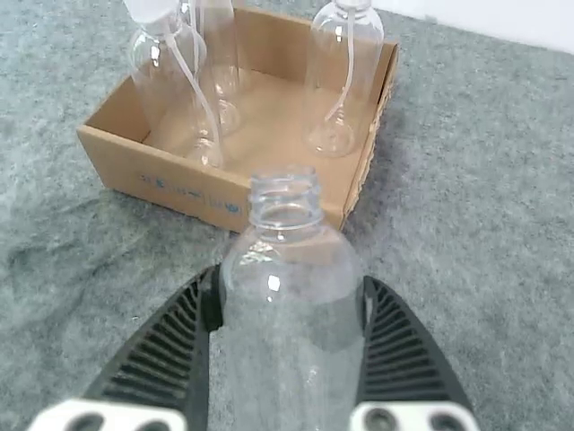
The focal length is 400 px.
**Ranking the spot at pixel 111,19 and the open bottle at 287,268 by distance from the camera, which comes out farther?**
the spot at pixel 111,19

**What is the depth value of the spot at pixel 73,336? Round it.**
0.21 m

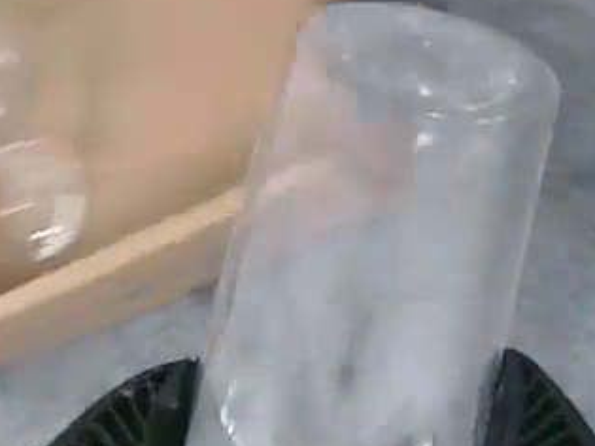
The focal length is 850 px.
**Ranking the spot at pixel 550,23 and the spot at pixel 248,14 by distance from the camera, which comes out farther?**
the spot at pixel 248,14

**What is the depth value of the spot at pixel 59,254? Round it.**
0.28 m

